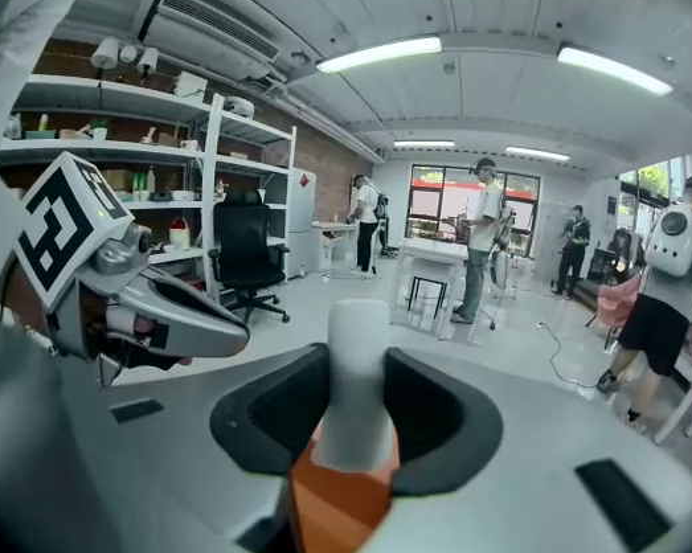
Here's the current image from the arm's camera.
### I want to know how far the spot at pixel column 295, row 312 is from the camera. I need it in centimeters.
198.8cm

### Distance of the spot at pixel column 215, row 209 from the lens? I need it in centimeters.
150.9cm

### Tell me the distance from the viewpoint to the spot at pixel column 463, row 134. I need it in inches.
112.6in

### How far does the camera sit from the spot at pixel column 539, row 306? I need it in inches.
86.7in

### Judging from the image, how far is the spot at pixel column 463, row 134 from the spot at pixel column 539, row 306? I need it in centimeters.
332.2cm

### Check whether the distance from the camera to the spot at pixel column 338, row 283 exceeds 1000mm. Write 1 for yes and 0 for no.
1

